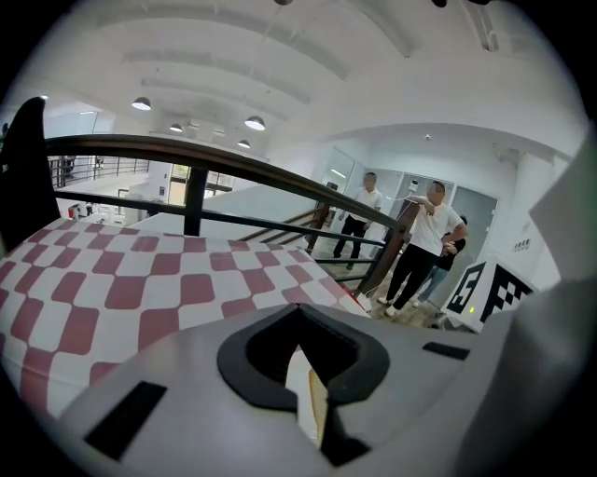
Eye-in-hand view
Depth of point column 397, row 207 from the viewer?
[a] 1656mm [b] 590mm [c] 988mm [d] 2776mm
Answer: [d]
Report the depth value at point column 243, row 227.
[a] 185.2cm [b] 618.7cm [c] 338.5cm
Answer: [a]
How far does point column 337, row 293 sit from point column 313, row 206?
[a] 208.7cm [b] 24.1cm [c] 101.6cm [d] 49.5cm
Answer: [a]
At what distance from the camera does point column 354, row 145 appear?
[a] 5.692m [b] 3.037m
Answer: [b]
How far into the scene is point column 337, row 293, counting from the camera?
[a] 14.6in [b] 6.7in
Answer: [a]
